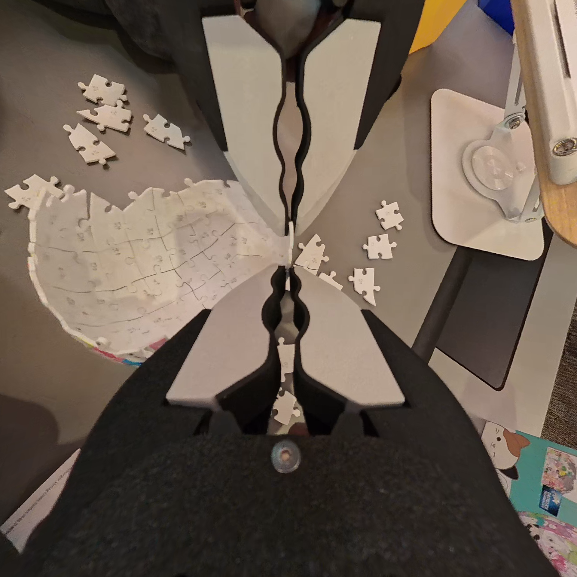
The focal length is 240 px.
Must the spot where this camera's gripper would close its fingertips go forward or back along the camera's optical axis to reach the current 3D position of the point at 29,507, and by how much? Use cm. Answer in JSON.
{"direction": "forward", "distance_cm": 2.2}

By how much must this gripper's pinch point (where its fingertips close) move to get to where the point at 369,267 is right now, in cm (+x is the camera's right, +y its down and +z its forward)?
(8.8, -1.2, 11.7)

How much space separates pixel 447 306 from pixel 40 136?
16.88 inches

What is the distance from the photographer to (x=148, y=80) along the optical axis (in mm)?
243

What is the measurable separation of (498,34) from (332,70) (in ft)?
1.777

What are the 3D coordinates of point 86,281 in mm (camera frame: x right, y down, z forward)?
(-125, -4, 150)

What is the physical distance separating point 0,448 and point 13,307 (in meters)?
0.099

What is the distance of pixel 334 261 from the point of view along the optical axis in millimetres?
253

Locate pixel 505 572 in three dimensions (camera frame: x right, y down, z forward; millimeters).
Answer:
(33, 43, 36)

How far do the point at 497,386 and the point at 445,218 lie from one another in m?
0.199

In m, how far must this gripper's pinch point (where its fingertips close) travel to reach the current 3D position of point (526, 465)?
0.269

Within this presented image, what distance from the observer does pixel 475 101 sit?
340mm

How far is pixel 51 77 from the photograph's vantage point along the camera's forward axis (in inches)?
8.74

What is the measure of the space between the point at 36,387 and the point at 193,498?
0.221 meters

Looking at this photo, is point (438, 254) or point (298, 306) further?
point (438, 254)

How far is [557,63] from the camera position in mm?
164

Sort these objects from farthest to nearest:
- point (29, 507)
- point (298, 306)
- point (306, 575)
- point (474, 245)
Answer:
1. point (474, 245)
2. point (29, 507)
3. point (298, 306)
4. point (306, 575)

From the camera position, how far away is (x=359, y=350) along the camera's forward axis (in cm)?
7.8

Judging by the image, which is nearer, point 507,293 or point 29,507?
point 29,507

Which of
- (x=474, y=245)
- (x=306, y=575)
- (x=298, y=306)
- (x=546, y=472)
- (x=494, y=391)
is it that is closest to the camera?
(x=306, y=575)

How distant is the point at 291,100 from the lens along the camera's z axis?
0.278 metres

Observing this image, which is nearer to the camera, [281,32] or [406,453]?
[406,453]

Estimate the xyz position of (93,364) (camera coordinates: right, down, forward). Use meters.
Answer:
(-0.153, 0.060, 0.190)

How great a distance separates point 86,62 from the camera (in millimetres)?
232

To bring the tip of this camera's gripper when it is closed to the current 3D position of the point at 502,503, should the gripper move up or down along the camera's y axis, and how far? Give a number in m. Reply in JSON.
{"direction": "down", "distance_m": 0.052}

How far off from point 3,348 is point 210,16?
0.817 feet

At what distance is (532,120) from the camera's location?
0.183m
